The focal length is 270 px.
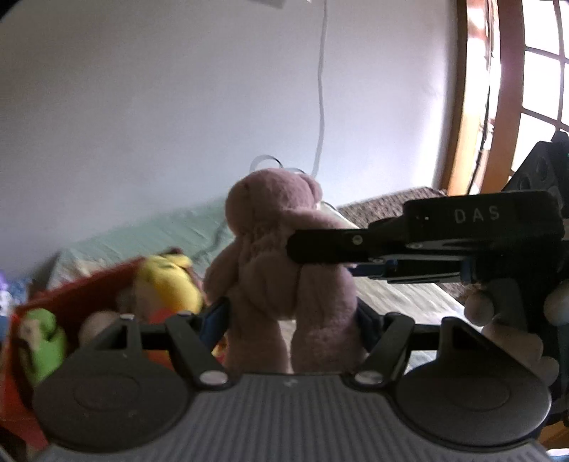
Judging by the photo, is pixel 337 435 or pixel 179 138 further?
pixel 179 138

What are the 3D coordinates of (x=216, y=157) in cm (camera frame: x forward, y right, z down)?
(68.0, -20.7, -21.9)

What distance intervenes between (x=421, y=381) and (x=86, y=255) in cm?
71.1

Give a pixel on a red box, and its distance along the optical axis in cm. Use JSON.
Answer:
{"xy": [71, 302], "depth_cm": 25.4}

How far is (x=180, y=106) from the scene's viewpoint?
0.569 m

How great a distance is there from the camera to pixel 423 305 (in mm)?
423

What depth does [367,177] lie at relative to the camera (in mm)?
994

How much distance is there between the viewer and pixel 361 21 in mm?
651

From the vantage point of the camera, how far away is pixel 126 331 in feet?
0.266

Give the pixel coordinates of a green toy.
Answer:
(44, 341)

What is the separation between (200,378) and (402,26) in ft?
3.851

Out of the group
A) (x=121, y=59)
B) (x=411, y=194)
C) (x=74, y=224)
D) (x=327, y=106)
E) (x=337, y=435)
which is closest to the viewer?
(x=337, y=435)

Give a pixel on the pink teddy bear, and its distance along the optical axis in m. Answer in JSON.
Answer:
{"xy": [281, 256], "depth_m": 0.121}

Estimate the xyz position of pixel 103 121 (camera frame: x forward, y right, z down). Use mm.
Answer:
(482, -465, -286)

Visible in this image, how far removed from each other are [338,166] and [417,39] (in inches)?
27.08

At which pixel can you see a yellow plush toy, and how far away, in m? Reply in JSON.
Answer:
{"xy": [171, 284], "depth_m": 0.235}

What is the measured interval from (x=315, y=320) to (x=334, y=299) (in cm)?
1.2

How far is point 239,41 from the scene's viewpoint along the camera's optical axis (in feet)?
1.778

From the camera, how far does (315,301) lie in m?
0.114

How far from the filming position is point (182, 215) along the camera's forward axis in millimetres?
676

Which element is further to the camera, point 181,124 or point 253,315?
point 181,124
